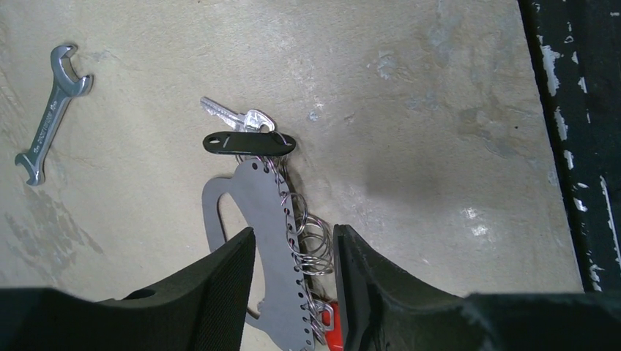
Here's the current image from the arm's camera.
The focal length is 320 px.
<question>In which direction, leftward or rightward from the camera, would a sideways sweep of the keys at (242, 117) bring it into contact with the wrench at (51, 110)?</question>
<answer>Leftward</answer>
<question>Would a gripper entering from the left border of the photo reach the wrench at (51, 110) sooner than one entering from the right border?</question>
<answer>Yes</answer>
